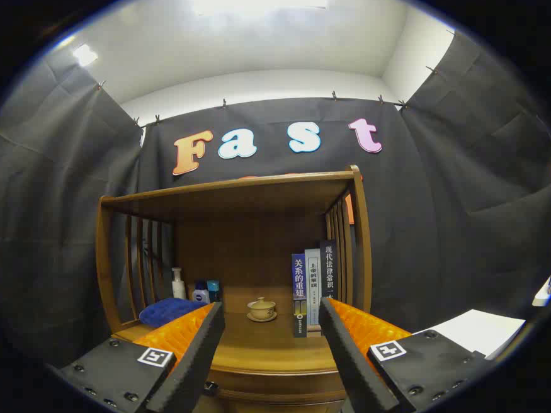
I need the actual distance from the blue cloth at (170,311) to the saucer at (262,318), not the on-screen one. No need to be exact. -> 281 millimetres
Is the saucer at (262,318) less than 290 millimetres away from where the picture was taken? Answer yes or no. -> No
Of the two, the spot at pixel (320,247) and the spot at pixel (243,175), which one is farther back? -> The spot at pixel (243,175)
Compute the depth difference, the spot at pixel (162,141) minus the blue cloth at (170,311). No need to be exact. -> 1032 millimetres
depth from camera for the spot at pixel (205,301)
No need to be exact. -> 588 millimetres
Looking at this photo, what's the depth of the spot at pixel (291,318)? No need to be exact. -> 572 millimetres
